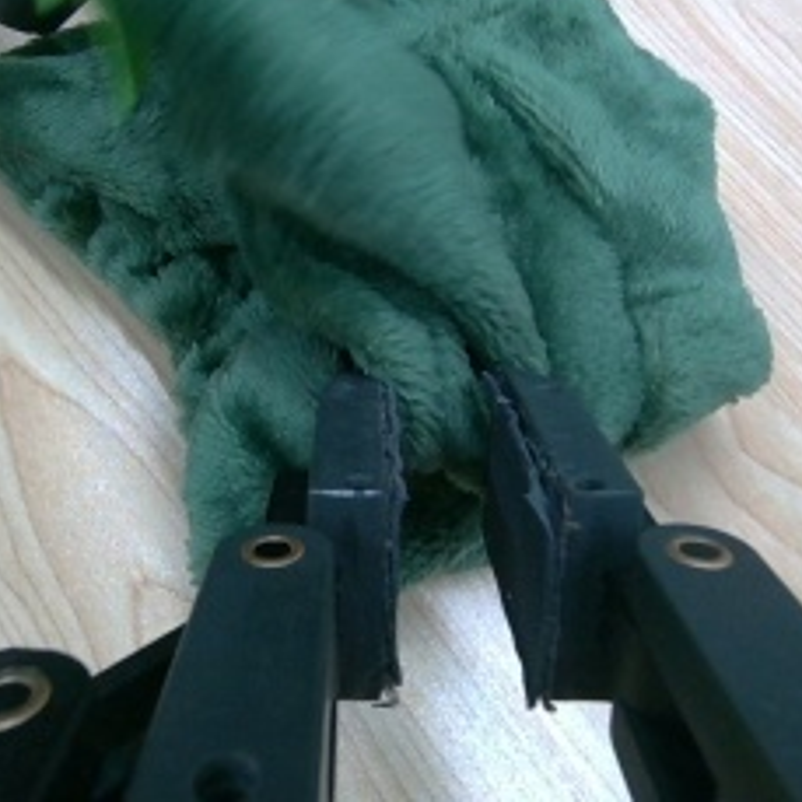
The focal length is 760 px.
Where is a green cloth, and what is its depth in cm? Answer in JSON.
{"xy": [393, 190], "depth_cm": 9.7}
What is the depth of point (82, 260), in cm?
17.0
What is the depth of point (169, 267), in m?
0.150
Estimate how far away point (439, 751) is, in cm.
13.2
